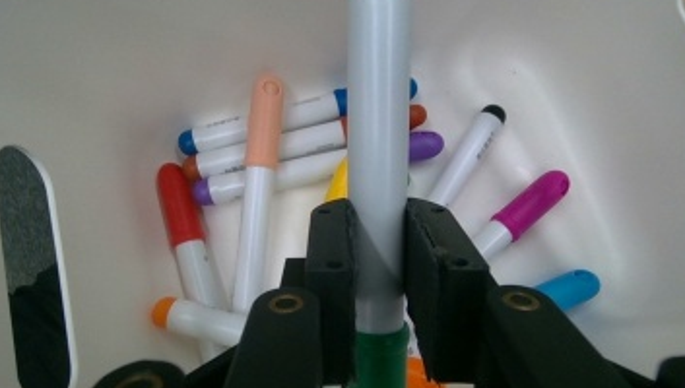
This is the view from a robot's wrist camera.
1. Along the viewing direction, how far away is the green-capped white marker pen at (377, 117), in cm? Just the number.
9.2
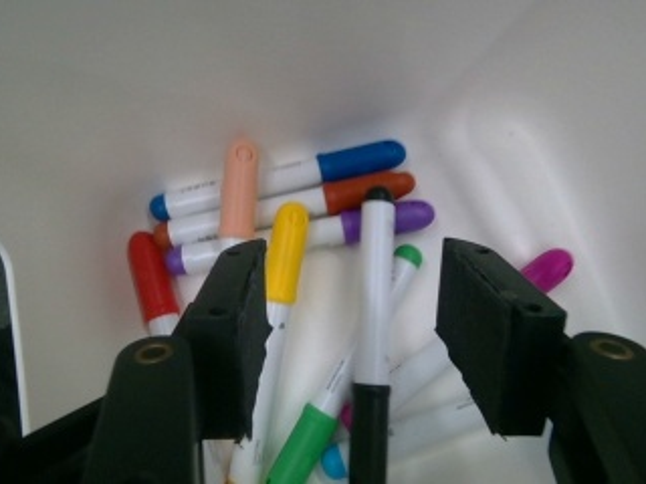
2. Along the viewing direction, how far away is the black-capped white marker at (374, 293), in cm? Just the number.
19.6
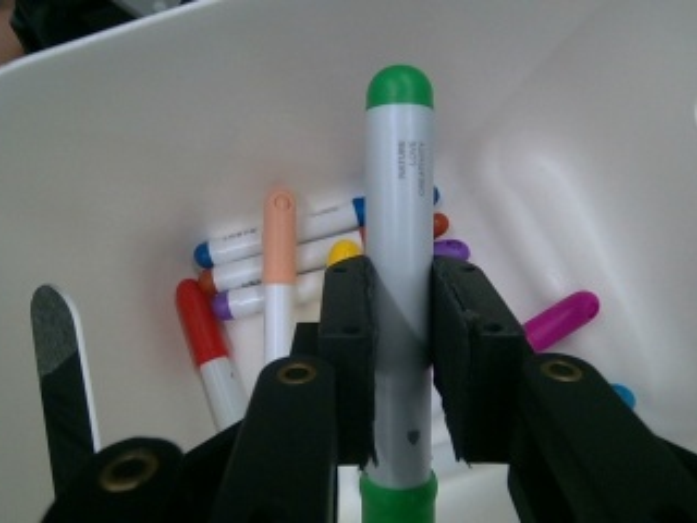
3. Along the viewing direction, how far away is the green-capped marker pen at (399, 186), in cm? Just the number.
9.0
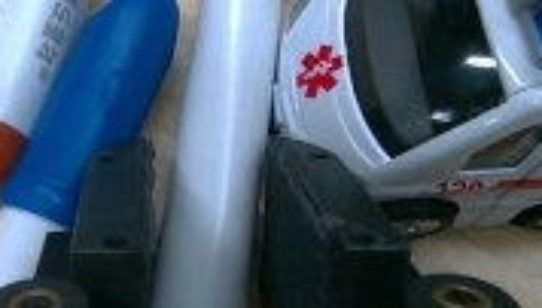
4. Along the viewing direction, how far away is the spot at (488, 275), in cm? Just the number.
12.2
